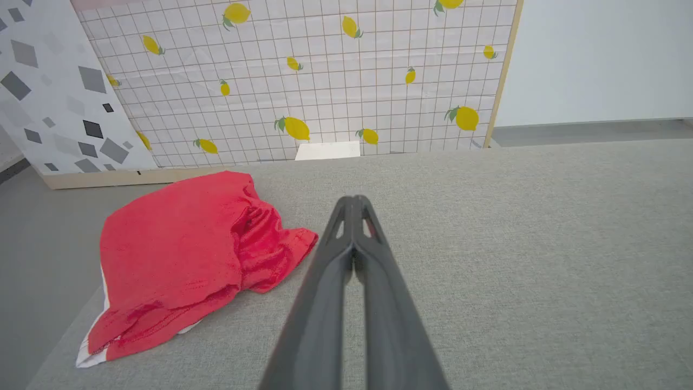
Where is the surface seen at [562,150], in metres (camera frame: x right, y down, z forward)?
(0.336, -0.053, 0.400)

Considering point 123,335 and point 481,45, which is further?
point 481,45

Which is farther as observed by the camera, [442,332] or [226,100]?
[226,100]

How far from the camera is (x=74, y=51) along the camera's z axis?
0.735 meters

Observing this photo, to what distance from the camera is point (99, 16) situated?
0.686 meters

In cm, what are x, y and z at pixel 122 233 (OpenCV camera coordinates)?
(-23.8, 5.2, 28.0)

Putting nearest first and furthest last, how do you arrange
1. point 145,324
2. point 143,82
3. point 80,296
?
1. point 145,324
2. point 80,296
3. point 143,82

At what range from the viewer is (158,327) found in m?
0.222

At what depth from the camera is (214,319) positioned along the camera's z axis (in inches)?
9.09

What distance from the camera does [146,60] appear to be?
758 mm

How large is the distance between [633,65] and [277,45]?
1237 mm

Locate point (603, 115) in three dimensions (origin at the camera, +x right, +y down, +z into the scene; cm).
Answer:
(102.6, -27.4, 100.8)

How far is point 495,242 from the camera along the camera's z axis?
0.266 m

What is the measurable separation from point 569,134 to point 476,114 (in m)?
0.543

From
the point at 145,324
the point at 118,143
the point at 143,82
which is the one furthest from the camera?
the point at 118,143

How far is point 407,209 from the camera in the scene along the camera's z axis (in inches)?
12.46

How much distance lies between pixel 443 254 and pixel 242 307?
0.194 m

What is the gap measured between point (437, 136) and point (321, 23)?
0.492m

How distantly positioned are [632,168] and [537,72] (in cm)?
73.7

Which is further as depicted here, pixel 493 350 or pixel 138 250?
pixel 138 250

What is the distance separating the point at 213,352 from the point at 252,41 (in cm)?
76.0

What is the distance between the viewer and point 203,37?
28.56 inches

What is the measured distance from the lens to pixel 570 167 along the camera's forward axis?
36.2cm
